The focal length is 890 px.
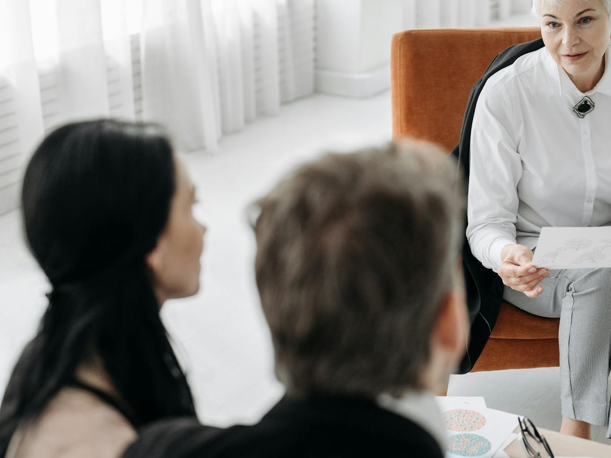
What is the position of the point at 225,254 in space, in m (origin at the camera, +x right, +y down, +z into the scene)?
(-0.28, 0.09, 3.12)

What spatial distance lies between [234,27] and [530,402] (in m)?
2.56

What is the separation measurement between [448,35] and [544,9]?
0.43 meters

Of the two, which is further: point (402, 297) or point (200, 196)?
point (200, 196)

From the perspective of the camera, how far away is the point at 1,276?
3030mm

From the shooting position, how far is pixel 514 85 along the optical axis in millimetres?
1943

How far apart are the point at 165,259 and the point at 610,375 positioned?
1554 millimetres

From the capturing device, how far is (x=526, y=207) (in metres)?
1.98

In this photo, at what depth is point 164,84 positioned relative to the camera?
13.1 feet

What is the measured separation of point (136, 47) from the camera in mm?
3897

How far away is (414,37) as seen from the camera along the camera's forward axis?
2.26 m

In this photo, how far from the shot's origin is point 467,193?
200 centimetres

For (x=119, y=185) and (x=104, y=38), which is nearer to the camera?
(x=119, y=185)

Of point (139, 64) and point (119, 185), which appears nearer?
point (119, 185)

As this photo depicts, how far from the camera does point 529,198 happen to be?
1.95 meters

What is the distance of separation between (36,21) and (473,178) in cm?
220

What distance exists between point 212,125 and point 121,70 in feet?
1.60

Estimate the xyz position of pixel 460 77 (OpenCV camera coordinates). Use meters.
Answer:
(0.39, -0.39, 2.25)

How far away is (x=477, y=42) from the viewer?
2268 mm

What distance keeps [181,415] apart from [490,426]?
0.64m

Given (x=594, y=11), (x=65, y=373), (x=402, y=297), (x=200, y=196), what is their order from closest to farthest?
(x=402, y=297), (x=65, y=373), (x=594, y=11), (x=200, y=196)

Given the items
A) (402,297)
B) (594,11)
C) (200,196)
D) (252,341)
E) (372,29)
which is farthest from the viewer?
(372,29)

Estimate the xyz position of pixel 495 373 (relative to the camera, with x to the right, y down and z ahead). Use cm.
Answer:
(51, 39, 238)
